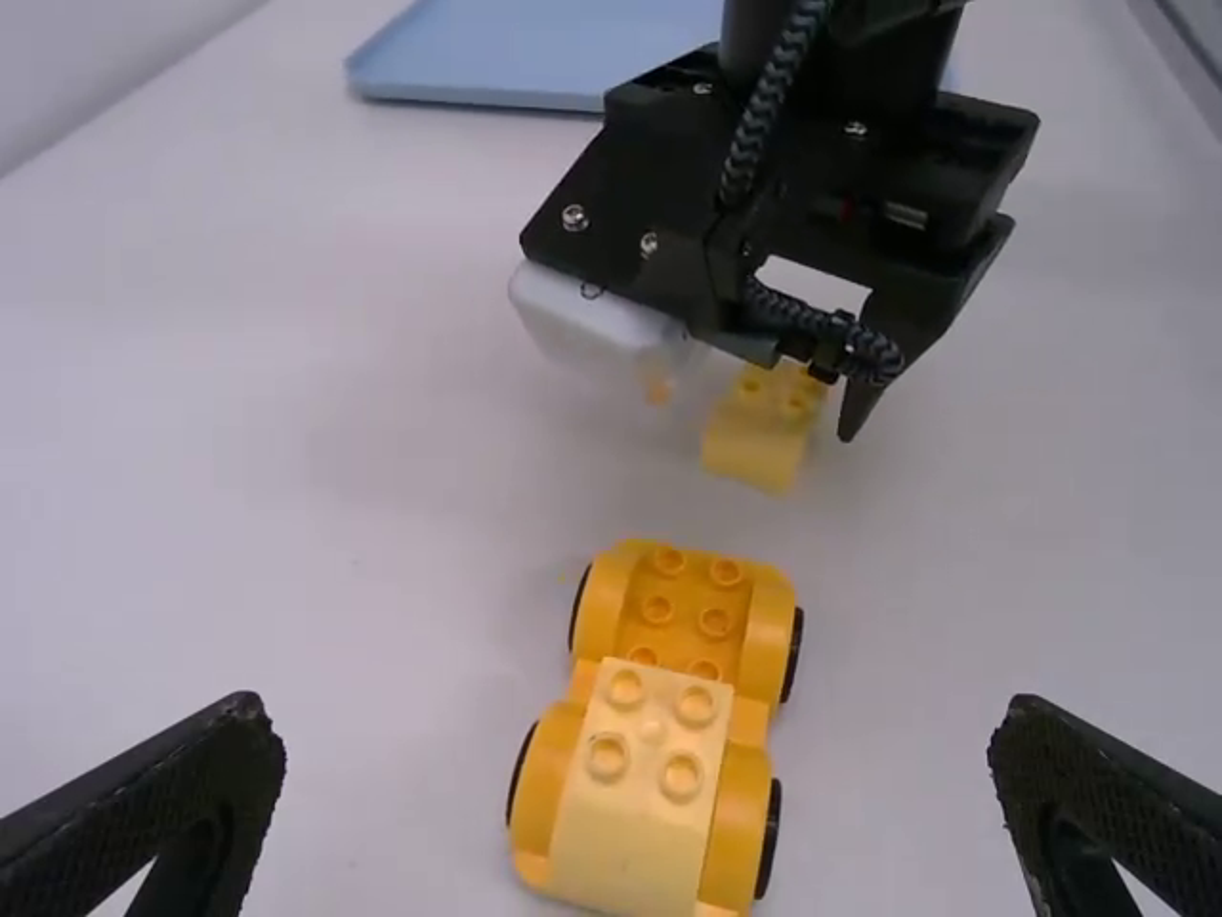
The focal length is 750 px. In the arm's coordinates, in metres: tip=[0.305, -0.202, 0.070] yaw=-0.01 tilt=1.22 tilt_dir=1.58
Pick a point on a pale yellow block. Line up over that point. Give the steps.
Pale yellow block: at (634, 824)
Going straight down, the gripper lands at: (657, 893)
Offset right in the image ~ -0.004 m
Offset up in the image ~ 0.012 m
Image right, in the arm's axes = (cos(yaw), sin(yaw)) = (cos(-0.01), sin(-0.01)) = (1.000, -0.010)
Image up, in the arm's axes = (-sin(yaw), cos(yaw)) = (0.010, 1.000)
Move = offset right * image right + offset up * image up = -0.004 * (1.000, -0.010) + 0.012 * (0.010, 1.000) = (-0.004, 0.012) m
Target = tip + move = (0.305, -0.202) + (-0.004, 0.012) = (0.301, -0.190) m
Distance to move = sqrt((-0.004)**2 + 0.012**2) = 0.013 m
Lined up already (within 0.02 m)? 0.013 < 0.02, so yes
